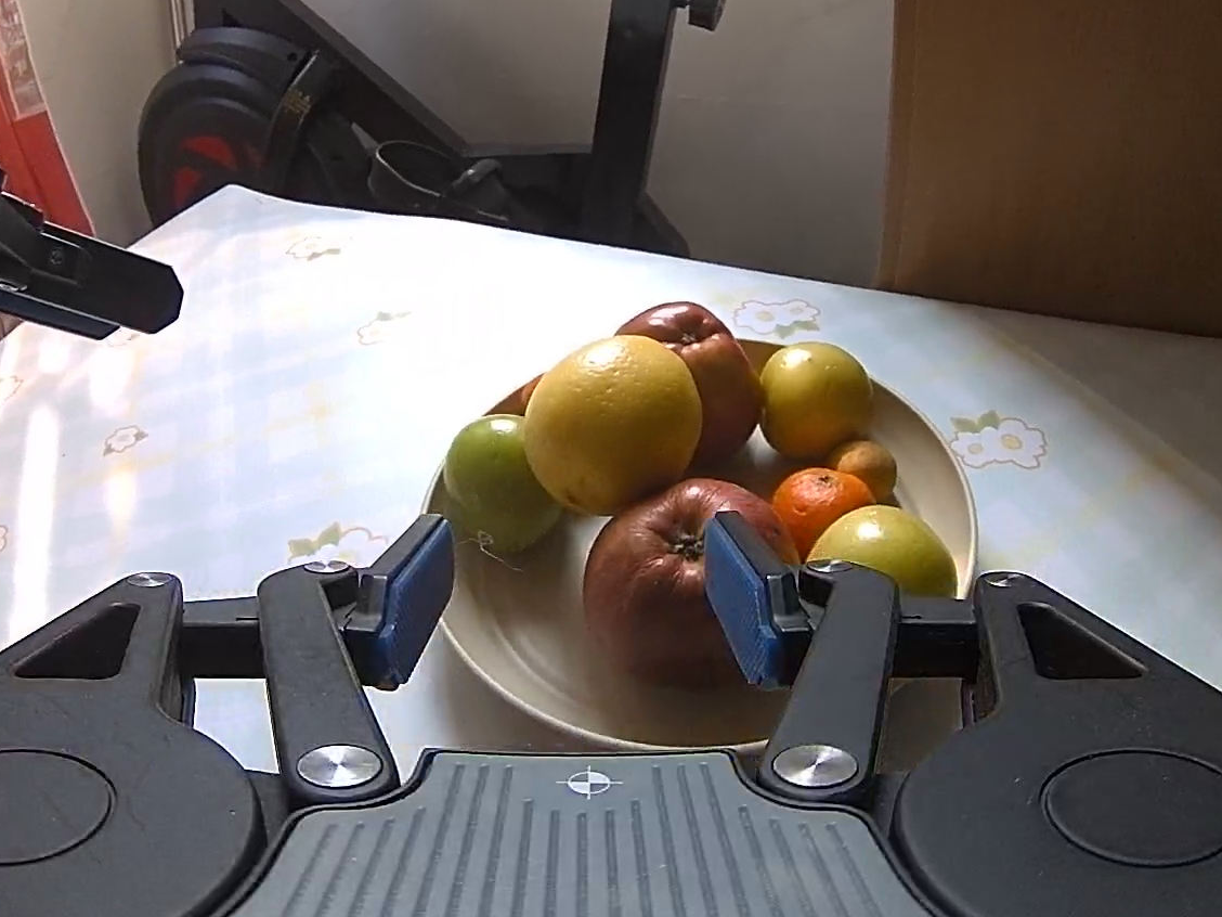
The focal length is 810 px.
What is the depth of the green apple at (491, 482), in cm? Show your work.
Real span ≈ 4.9 cm
Edges: (466, 426), (523, 550)
Apparent span = √((523 - 466)² + (550 - 426)²) = 136 px
Distance = focal length × real span / apparent span = 810 × 4.9 / 136 = 29.2 cm
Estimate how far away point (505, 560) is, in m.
0.289
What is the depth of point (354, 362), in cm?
41.2
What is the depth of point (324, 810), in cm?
5.3
